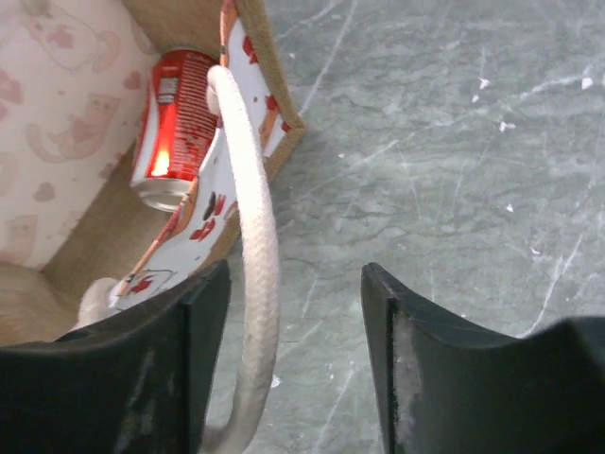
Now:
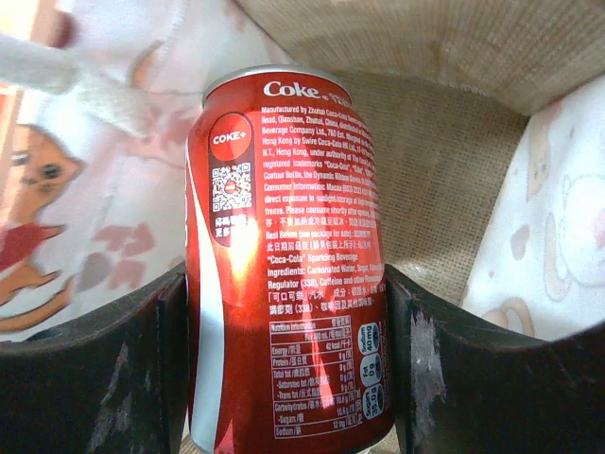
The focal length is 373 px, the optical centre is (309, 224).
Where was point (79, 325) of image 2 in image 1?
on the gripper
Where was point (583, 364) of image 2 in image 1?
on the gripper
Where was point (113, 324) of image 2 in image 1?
on the gripper
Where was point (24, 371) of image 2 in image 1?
on the gripper
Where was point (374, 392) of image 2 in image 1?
on the gripper
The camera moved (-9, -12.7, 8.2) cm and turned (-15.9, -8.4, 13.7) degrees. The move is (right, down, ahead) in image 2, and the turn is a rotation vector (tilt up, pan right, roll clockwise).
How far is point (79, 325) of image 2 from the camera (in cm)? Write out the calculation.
Match in image 1: it moves with the camera, so can't triangulate
Depth by eye ≈ 7.6 cm
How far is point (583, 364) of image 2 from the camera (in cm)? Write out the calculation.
Match in image 1: it moves with the camera, so can't triangulate
Depth by eye ≈ 4.2 cm
